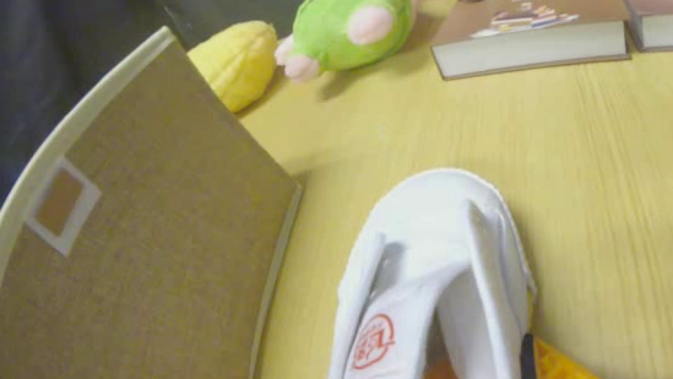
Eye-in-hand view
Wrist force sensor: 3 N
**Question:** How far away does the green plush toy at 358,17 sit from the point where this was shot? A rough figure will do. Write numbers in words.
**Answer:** Three hundred fifty-four millimetres.

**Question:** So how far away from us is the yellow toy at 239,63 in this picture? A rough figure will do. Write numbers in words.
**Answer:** Five hundred one millimetres.

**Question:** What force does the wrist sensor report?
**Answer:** 3 N

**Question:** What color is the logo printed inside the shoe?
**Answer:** Red

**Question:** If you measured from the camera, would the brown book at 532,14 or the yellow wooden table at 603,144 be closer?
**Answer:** The yellow wooden table.

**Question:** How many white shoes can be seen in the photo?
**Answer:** There is one white shoe.

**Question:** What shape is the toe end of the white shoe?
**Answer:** The toe end of the shoe is rounded.

